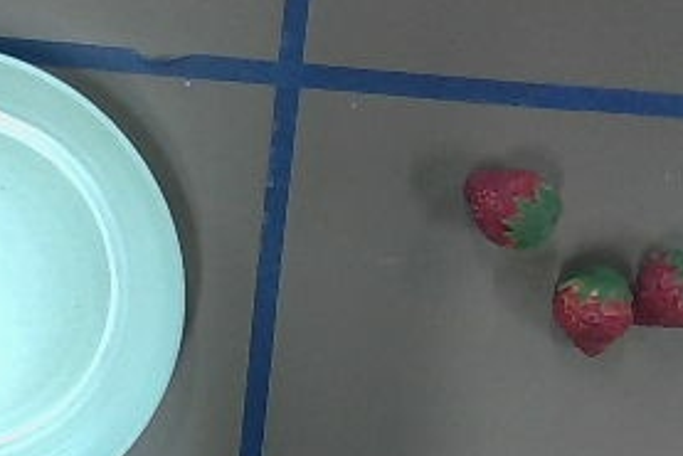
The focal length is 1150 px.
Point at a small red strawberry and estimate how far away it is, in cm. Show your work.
Pixel: (511, 203)
Opposite edges: (469, 208), (560, 208)
Size in pixels = 560 − 469 = 91 px
Physical size ≈ 3.5 cm
Distance = focal length × physical size ÷ size in pixels = 1150 × 3.5 ÷ 91 = 44.2 cm
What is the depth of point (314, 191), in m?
0.48
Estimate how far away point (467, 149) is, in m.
0.48
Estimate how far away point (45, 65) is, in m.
0.47
